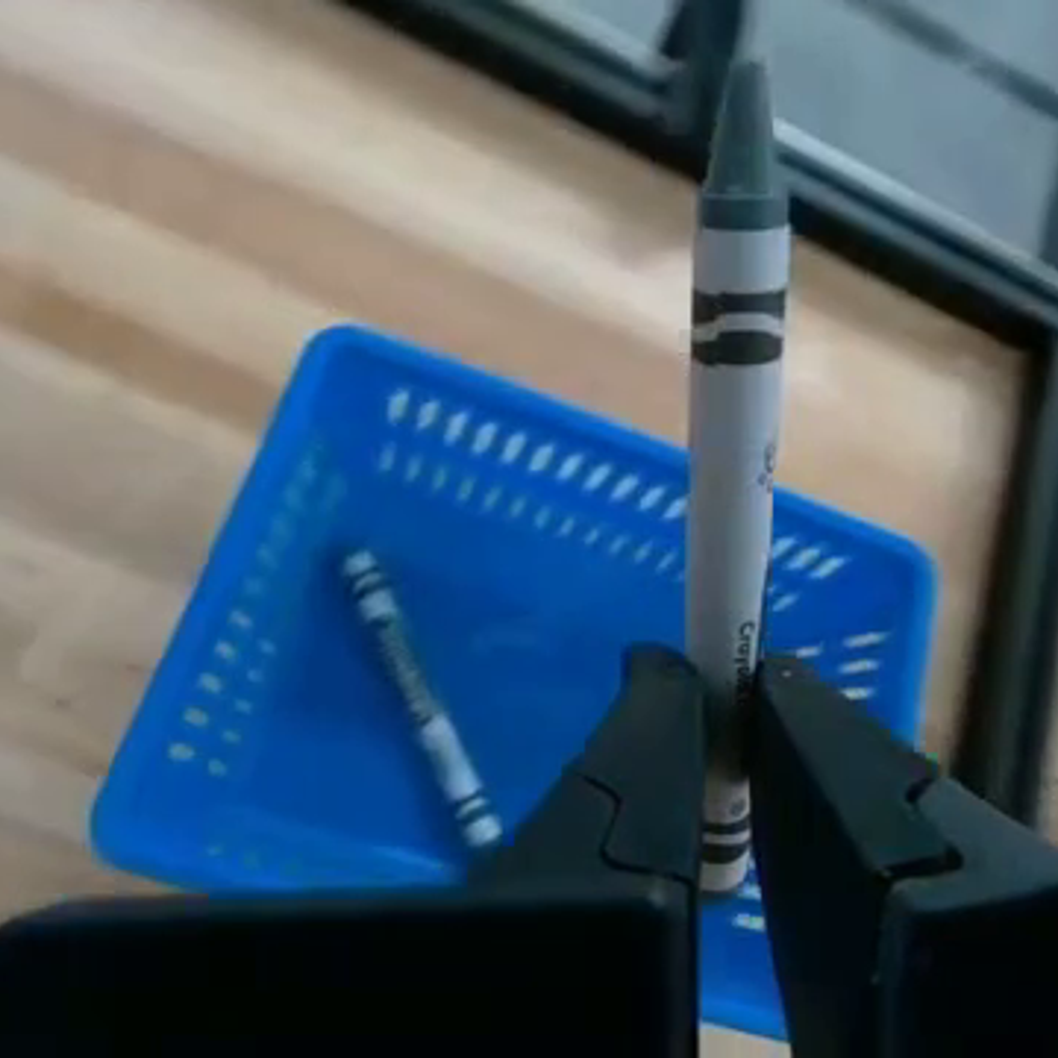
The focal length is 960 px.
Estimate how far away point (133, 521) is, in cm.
23.2
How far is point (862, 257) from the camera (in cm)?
32.1
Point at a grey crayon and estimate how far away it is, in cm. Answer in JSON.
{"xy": [739, 254], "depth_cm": 8.3}
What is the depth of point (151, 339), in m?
0.246
